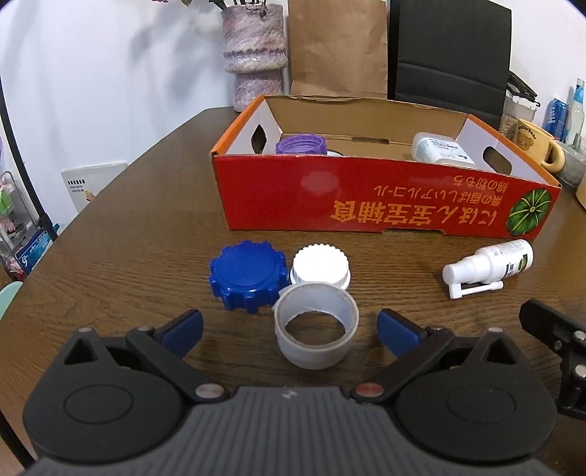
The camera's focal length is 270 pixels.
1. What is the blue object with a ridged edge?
It looks like a blue plastic bottle cap.
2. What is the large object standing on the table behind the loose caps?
It is an open red cardboard box with yellow writing on its side.
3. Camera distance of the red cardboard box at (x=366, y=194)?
roughly 20.0 centimeters
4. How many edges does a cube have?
Twelve edges
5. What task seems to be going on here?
The gripper seems to be reaching for small items on the table, perhaps to pick up a cap or put things in the box.
